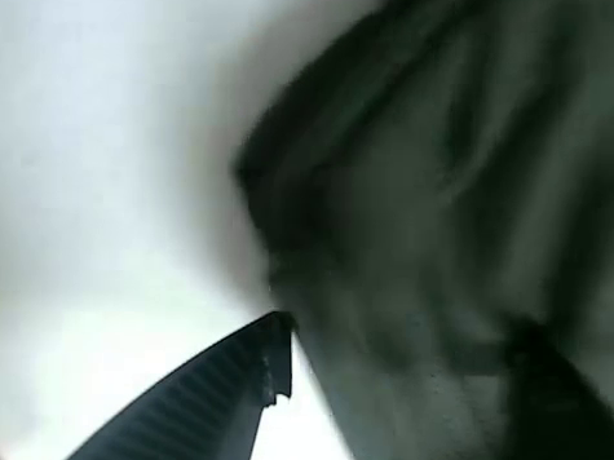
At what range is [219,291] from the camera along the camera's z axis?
0.364 ft

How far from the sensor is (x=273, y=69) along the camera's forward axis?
90 mm

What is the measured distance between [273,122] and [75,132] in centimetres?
3.3

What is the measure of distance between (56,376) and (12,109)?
0.193 ft

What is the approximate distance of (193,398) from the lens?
0.319ft

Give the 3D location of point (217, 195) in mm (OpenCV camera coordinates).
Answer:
(-15, -6, 102)

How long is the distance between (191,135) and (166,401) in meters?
0.04

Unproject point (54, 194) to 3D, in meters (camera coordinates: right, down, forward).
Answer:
(-0.045, -0.006, 0.104)

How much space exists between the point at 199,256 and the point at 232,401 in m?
0.03

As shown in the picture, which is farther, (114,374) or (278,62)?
(114,374)

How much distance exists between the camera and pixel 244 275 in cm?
10.9

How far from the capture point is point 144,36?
0.09 m

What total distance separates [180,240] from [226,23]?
0.128 feet

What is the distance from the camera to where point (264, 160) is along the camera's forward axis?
9.8cm

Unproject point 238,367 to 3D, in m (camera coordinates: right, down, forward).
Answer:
(-0.012, 0.025, 0.106)

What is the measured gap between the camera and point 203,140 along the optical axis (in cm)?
9.7

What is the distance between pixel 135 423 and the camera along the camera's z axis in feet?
0.30

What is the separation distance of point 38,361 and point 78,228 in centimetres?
3.6

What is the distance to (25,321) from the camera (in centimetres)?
11.9

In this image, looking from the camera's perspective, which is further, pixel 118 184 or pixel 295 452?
pixel 295 452

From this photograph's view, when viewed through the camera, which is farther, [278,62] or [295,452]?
[295,452]
